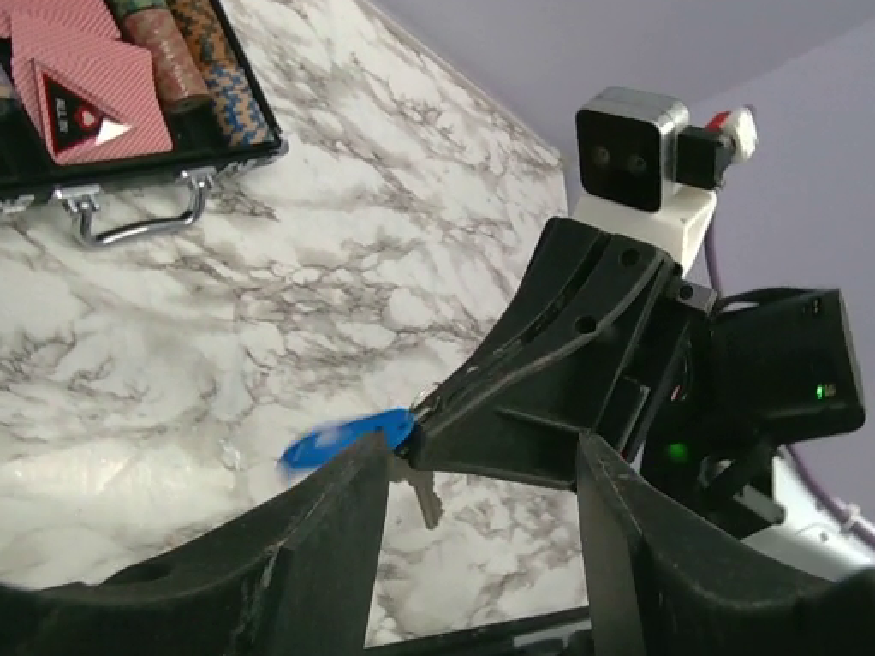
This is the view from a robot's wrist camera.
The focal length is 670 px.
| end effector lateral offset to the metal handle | left by 28 cm |
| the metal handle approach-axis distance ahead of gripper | 28 cm |
